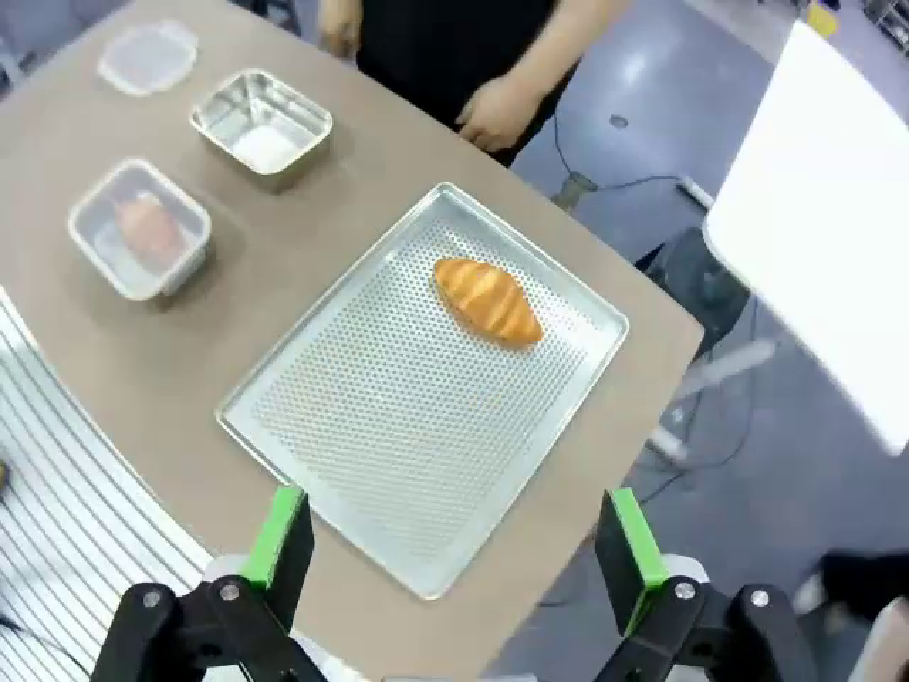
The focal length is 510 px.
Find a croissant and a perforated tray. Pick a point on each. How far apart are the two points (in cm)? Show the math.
Croissant: at (486, 299), depth ≈ 55.9 cm
Perforated tray: at (371, 471), depth ≈ 52.8 cm
Gap in the image plane ≈ 22.0 cm
Depth gap = 55.9 - 52.8 = 3.1 cm
Straight-line distance = √(gap in the image plane² + depth gap²) = √(22.0² + 3.1²) = 22.2 cm
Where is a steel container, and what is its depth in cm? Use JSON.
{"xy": [263, 127], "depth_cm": 64.0}
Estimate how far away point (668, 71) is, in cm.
215.7
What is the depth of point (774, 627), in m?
0.073
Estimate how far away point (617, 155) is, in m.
1.890
